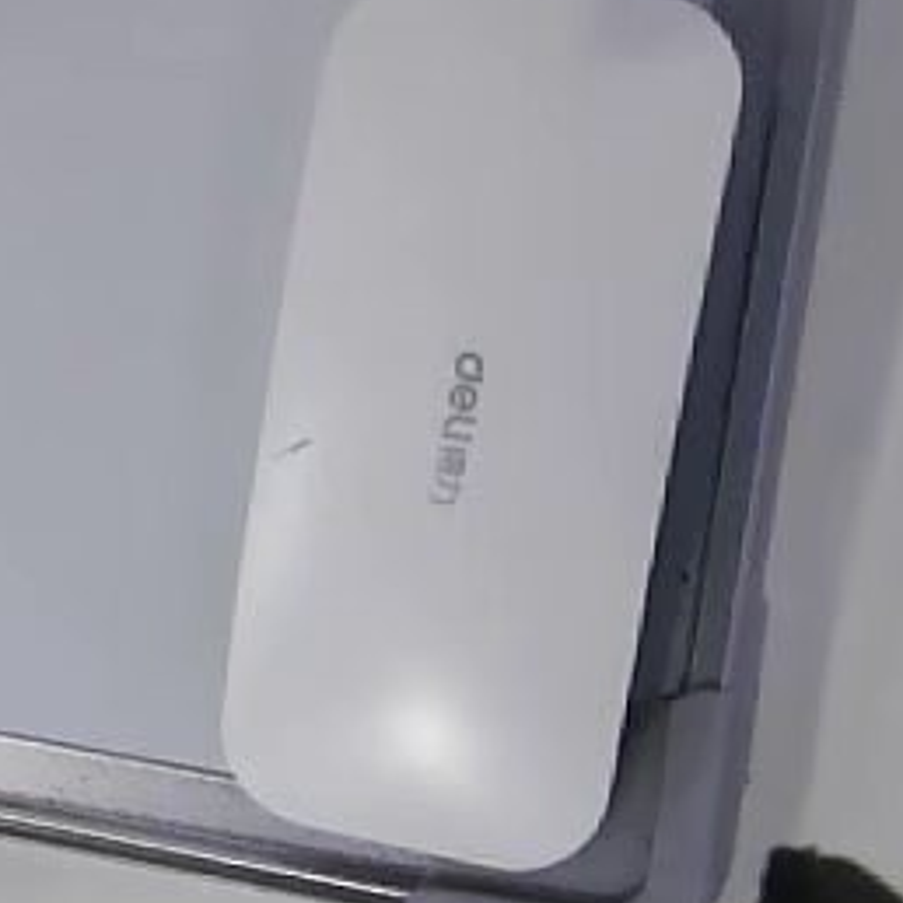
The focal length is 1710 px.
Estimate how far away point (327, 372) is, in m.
0.258
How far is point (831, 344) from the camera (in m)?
0.282
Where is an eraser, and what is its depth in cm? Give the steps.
Pixel: (484, 411)
Edges: (271, 372), (673, 449)
Size in the image = sqrt((673 - 271)**2 + (449 - 372)**2) = 409 px
True size ~ 6.1 cm
Depth = focal length * true size / size in the image = 1710 * 6.1 / 409 = 25.5 cm
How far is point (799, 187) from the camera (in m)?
0.275
